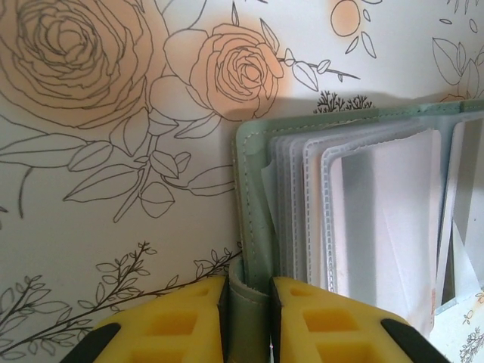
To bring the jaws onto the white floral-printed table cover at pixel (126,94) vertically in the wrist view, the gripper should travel 60 millimetres up.
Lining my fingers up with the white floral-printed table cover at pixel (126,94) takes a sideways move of 31 millimetres left.
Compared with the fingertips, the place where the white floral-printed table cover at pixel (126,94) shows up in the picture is higher.
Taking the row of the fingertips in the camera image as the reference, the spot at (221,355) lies below it.
